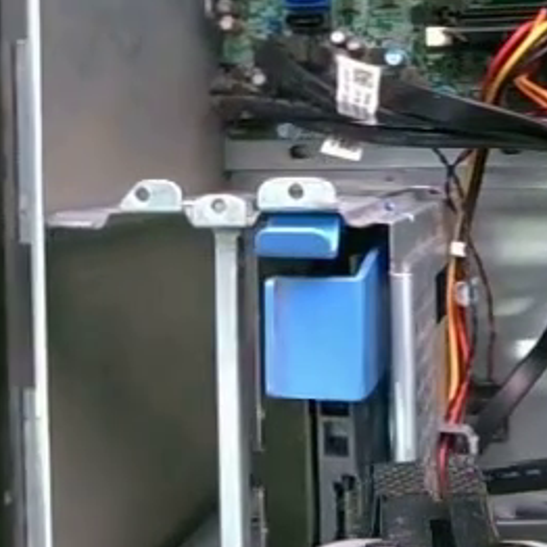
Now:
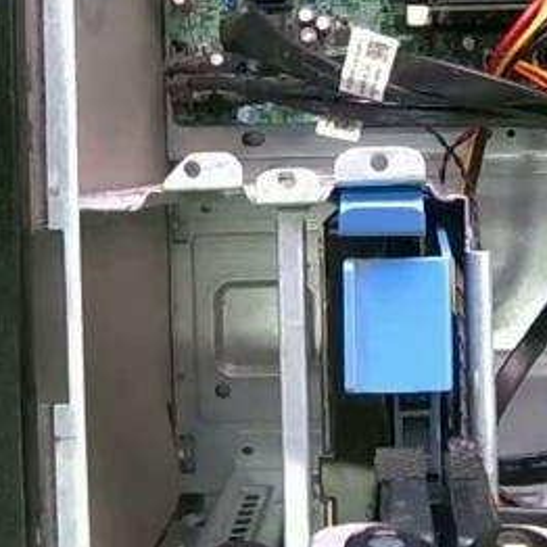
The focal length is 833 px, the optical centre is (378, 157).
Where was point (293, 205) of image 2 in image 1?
[225, 228]
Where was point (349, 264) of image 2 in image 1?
[270, 281]
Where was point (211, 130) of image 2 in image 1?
[262, 144]
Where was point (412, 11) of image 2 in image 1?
[430, 32]
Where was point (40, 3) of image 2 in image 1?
[13, 54]
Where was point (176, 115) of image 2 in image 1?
[227, 131]
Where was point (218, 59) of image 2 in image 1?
[260, 79]
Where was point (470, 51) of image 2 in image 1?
hidden
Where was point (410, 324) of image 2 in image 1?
[324, 338]
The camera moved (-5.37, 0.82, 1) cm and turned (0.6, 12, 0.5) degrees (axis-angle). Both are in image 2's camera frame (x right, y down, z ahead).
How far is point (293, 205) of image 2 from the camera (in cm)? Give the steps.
Same point in image 1: (225, 228)
Lens distortion: small
Without the rotation = (225, 228) rotated by (-0.6, -12, -0.5) degrees = (35, 244)
Parallax in x = 35 - 293 = -258 px
Pixels from centre = 35 - 378 = -343 px
Depth = (focal length × move right - pixels from centre × move ahead) / parallax = (833 × (-5.37) - (-343) × 1) / (-258) = (-4473.21 - (-343)) / (-258) = -4130.21 / (-258) = 16.0 cm
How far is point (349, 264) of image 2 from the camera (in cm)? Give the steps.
Same point in image 1: (270, 281)
Lens distortion: small
Without the rotation = (270, 281) rotated by (-0.6, -12, -0.5) degrees = (86, 298)
Parallax in x = 86 - 349 = -263 px
Pixels from centre = 86 - 378 = -292 px
Depth = (focal length × move right - pixels from centre × move ahead) / parallax = (833 × (-5.37) - (-292) × 1) / (-263) = (-4473.21 - (-292)) / (-263) = -4181.21 / (-263) = 15.9 cm
